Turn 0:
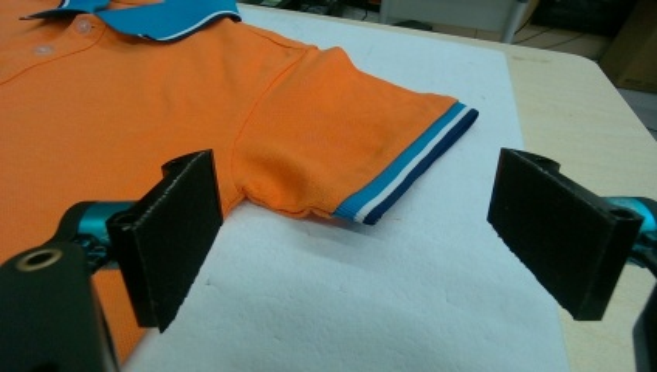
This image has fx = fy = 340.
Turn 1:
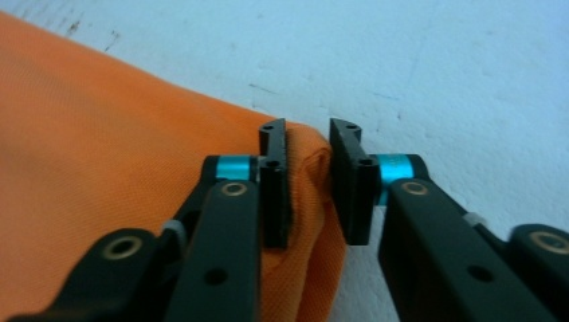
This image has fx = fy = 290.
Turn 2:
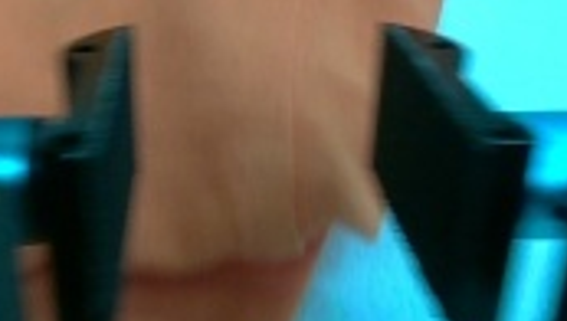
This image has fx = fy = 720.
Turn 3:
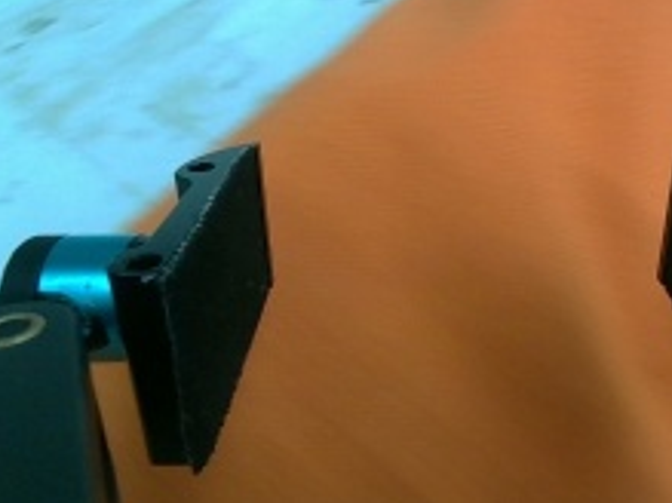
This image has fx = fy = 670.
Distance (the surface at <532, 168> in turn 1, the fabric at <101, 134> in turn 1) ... 16 centimetres
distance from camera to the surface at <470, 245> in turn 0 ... 16 centimetres
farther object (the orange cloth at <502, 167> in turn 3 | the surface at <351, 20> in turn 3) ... The surface at <351, 20> in turn 3
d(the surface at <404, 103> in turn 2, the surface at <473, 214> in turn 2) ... 2 centimetres
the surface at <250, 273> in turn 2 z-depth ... 12 centimetres
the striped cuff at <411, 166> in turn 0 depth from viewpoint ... 18 centimetres
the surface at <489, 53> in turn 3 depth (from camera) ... 17 centimetres
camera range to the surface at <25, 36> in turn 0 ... 28 centimetres
